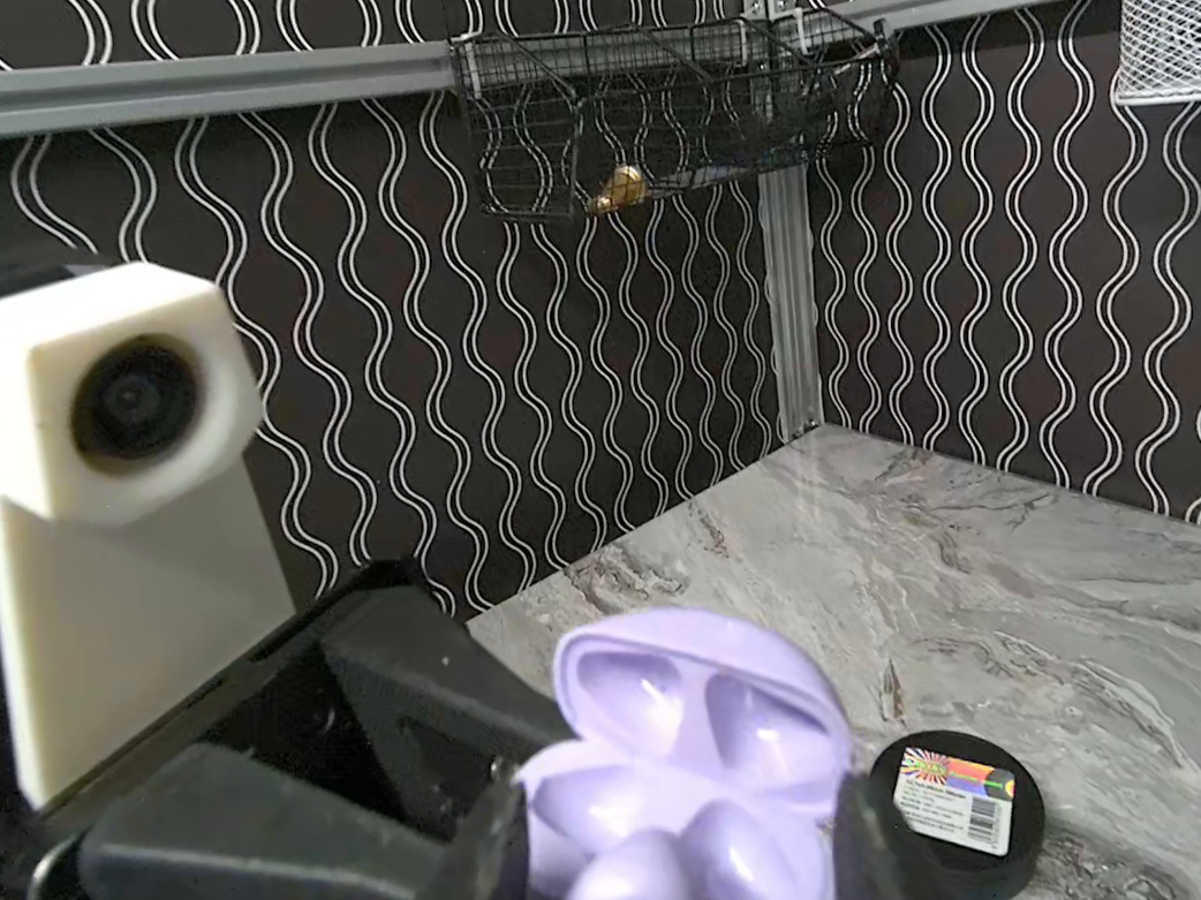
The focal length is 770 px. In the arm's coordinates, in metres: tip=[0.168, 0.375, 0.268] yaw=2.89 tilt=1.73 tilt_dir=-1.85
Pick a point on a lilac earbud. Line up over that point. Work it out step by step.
Lilac earbud: pixel (633, 899)
Spot straight below the gripper: (692, 827)
Offset right in the image ≈ -0.007 m
Offset up in the image ≈ -0.010 m
Image right, in the arm's axes = (cos(yaw), sin(yaw)) = (cos(2.89), sin(2.89)) = (-0.969, 0.249)
Image up, in the arm's axes = (-sin(yaw), cos(yaw)) = (-0.249, -0.969)
Move = offset right × image right + offset up × image up = -0.007 × (-0.969, 0.249) + (-0.010) × (-0.249, -0.969) = (0.009, 0.008) m
Goal = tip + move = (0.168, 0.375) + (0.009, 0.008) = (0.177, 0.383) m
Distance to move = √(0.009² + 0.008²) = 0.012 m
Already lined up (within 0.02 m)? 0.012 < 0.02, so yes
